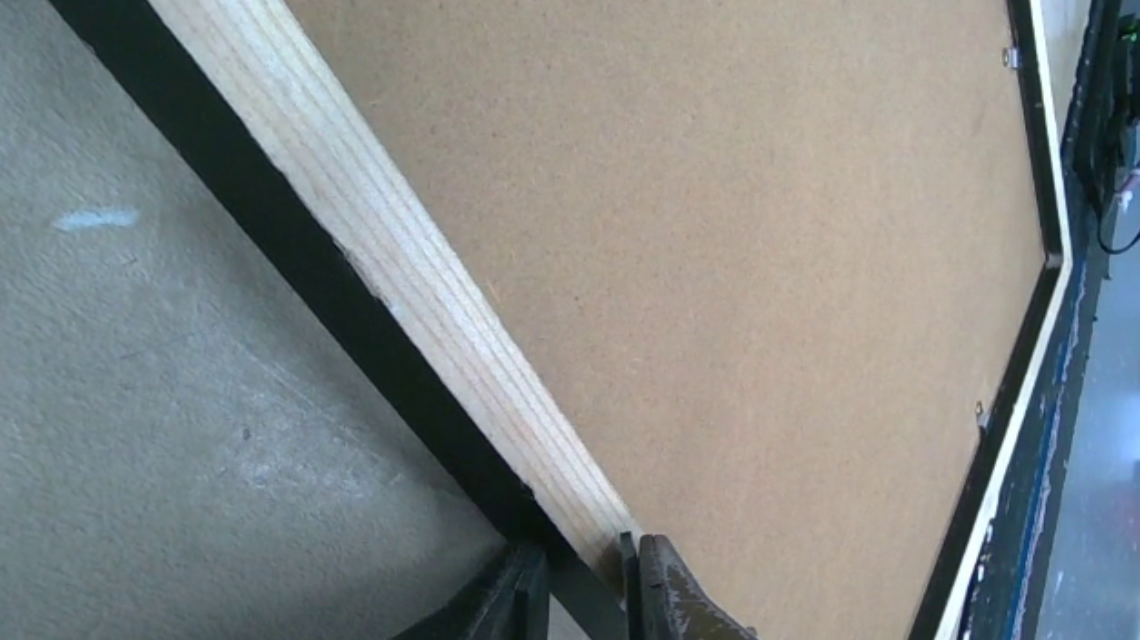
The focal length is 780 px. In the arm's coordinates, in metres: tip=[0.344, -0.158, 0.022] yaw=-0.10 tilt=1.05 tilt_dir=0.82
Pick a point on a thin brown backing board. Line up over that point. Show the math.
Thin brown backing board: at (711, 160)
Going straight down, the gripper lands at: (589, 556)
Gap right in the image ≈ 0.047 m
Gap up in the image ≈ 0.084 m
Image right, in the arm's axes = (cos(yaw), sin(yaw)) = (cos(-0.10), sin(-0.10)) = (0.995, -0.100)
Image up, in the arm's axes = (-sin(yaw), cos(yaw)) = (0.100, 0.995)
Move = gap right · image right + gap up · image up = 0.047 · (0.995, -0.100) + 0.084 · (0.100, 0.995) = (0.055, 0.079) m
Target = tip + move = (0.344, -0.158) + (0.055, 0.079) = (0.399, -0.079) m
Length of the move = √(0.055² + 0.079²) = 0.096 m
Lined up before the move (within 0.02 m)? 0.096 ≥ 0.02, so no
